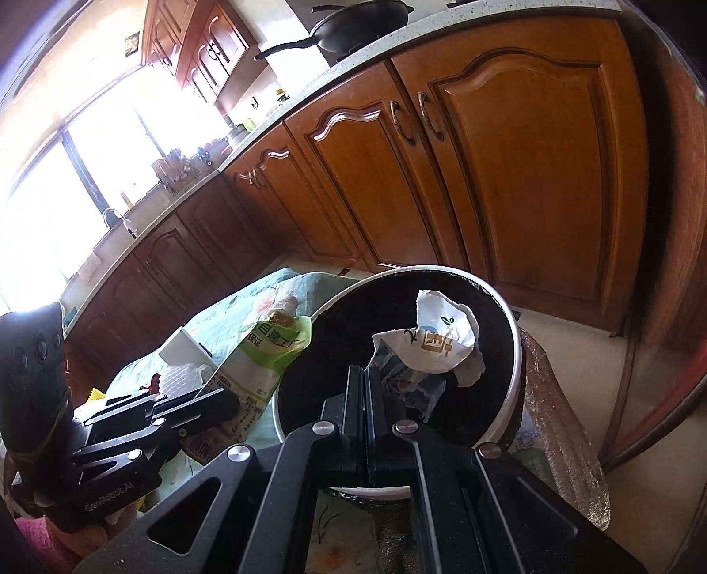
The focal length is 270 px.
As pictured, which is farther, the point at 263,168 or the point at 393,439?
the point at 263,168

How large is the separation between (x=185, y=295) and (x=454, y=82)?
5.177 feet

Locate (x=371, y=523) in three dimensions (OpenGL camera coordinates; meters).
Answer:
(0.011, -0.193, -0.180)

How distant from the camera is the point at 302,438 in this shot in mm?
73

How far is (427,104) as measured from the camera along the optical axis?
39.3 cm

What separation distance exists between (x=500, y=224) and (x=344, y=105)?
43.8 centimetres

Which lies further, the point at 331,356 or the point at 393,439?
the point at 331,356

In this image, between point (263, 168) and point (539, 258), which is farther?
point (263, 168)

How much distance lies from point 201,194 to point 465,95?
56.02 inches

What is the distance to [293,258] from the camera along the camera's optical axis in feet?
4.89

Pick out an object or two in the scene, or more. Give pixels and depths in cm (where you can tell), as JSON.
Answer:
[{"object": "pouch", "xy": [265, 353]}, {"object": "crumpled white wrapper", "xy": [438, 340], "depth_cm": 13.0}]

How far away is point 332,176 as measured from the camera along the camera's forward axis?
0.75 meters

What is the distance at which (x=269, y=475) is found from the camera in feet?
0.21

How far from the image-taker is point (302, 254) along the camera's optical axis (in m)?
1.36

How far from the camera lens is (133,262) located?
3.593 feet

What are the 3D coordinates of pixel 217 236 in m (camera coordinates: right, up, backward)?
(-0.809, 0.376, -1.376)

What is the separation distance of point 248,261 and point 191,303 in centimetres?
43.2

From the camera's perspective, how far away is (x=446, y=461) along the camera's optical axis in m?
0.06
